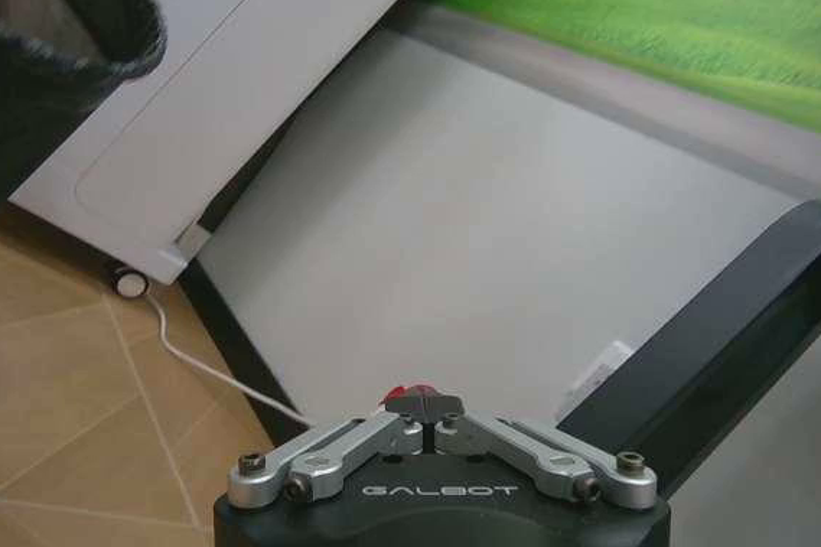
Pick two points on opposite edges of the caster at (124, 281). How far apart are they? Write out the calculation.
True span ≈ 5.9 cm
Edges: (108, 273), (144, 291)
Span in pixels = √((144 − 108)² + (291 − 273)²) = 40 px
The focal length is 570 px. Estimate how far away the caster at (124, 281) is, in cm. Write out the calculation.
Distance = focal length × true span / span in pixels = 570 × 5.9 / 40 = 84.1 cm
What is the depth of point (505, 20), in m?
1.02
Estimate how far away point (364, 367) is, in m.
0.84
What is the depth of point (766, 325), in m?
0.39
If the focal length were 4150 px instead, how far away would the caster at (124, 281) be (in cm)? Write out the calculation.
Distance = focal length × true span / span in pixels = 4150 × 5.9 / 40 = 612.1 cm
